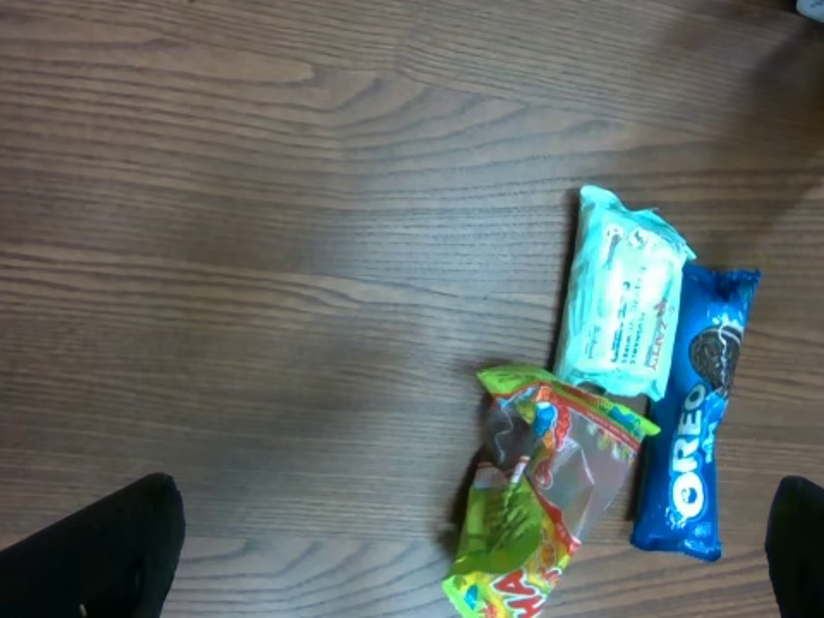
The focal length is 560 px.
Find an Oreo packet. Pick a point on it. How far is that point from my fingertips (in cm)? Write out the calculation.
Where the fingertips would meet: at (461, 508), depth ≈ 9.5 cm
Oreo packet: at (677, 508), depth ≈ 35.2 cm
Ahead = object depth - fingertip depth = 35.2 - 9.5 = 25.7 cm
Right of the fingertips ≈ 13.4 cm
Down from the fingertips ≈ 9.2 cm
Straight-line distance = √(ahead² + right² + down²) = √(25.7² + 13.4² + 9.2²) = 30.4 cm
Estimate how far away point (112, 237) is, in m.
0.309
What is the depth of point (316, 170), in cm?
32.9
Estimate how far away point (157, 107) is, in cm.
31.0
